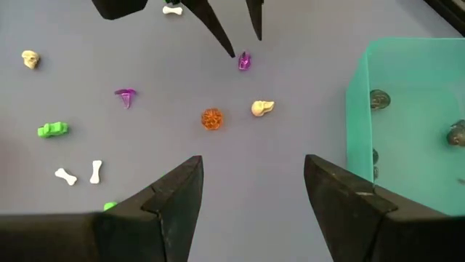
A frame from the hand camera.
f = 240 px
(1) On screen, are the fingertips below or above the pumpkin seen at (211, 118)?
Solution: below
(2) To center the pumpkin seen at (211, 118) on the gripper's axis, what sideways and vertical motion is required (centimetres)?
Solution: left: 3.2 centimetres and down: 2.2 centimetres
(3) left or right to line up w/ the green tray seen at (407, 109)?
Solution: right
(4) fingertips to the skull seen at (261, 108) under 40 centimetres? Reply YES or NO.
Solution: YES
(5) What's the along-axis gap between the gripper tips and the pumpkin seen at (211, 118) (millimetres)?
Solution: 146 millimetres
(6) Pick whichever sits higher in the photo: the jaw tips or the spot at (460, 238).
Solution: the jaw tips
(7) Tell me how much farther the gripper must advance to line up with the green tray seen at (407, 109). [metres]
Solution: 0.138 metres
